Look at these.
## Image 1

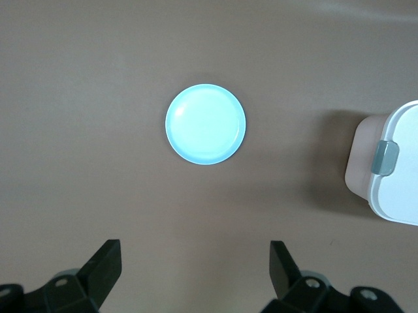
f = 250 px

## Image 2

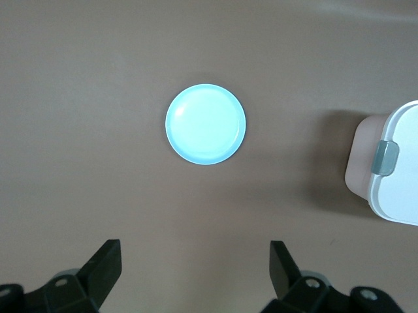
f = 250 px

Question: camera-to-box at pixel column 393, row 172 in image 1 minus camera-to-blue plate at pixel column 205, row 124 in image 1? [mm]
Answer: roughly -125 mm

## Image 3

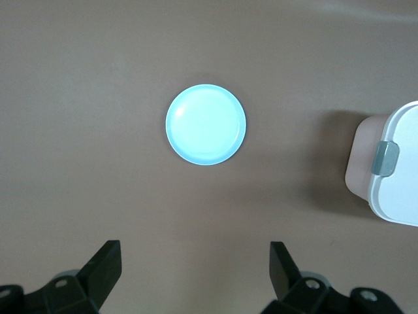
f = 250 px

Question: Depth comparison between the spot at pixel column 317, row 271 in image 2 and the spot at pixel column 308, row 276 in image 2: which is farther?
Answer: the spot at pixel column 317, row 271 in image 2

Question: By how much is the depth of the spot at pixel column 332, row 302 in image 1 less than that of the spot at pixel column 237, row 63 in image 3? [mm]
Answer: 489 mm

